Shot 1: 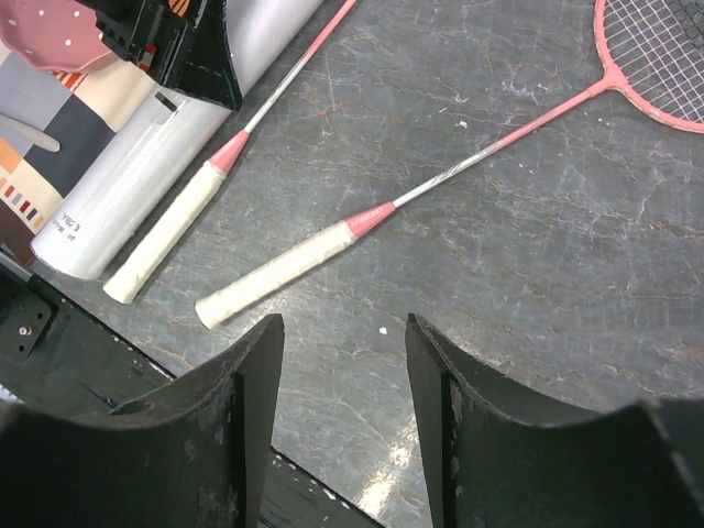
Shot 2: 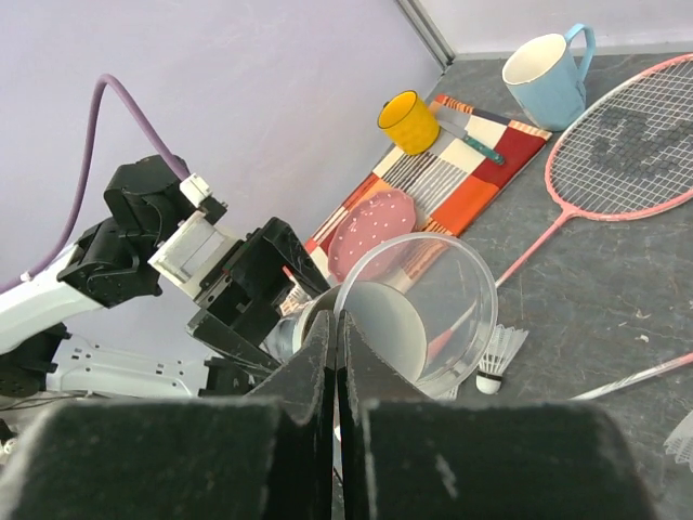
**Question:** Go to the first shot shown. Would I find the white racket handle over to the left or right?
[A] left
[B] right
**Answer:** [A]

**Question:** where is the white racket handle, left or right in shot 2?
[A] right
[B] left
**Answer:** [A]

